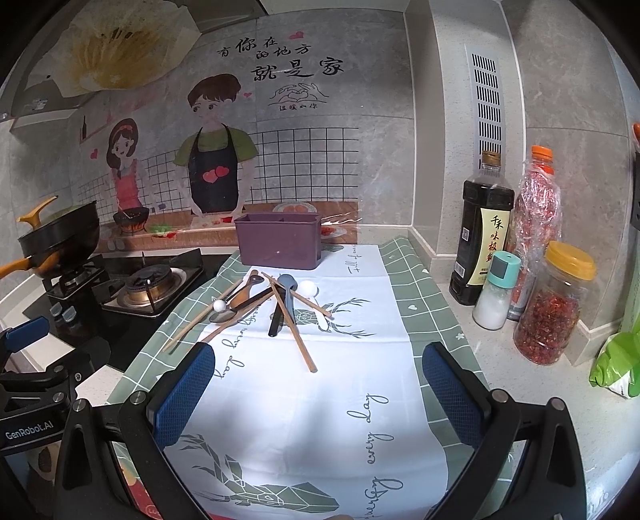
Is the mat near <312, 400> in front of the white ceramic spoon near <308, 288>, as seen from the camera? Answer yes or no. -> yes
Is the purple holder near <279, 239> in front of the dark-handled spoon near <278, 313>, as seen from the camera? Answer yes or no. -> no
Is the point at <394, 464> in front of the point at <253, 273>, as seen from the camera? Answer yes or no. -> yes
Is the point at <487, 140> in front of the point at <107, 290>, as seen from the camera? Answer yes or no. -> yes
